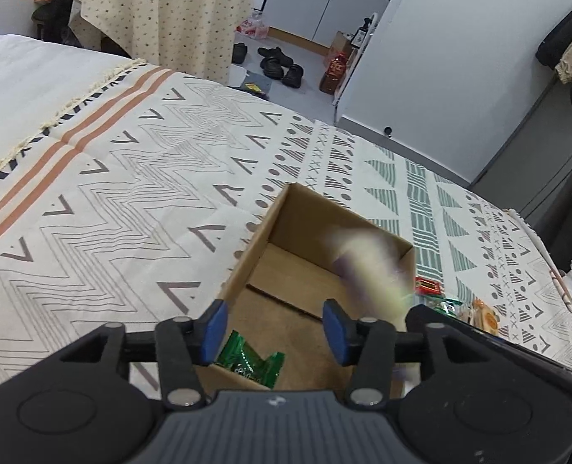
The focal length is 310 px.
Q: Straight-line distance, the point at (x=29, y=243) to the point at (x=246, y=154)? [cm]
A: 34.2
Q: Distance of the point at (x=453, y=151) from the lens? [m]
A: 1.524
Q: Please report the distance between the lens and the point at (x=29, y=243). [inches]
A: 10.2
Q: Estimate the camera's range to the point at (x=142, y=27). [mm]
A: 549
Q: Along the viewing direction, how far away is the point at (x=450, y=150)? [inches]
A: 60.0
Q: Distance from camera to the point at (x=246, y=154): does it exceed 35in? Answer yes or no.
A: No.
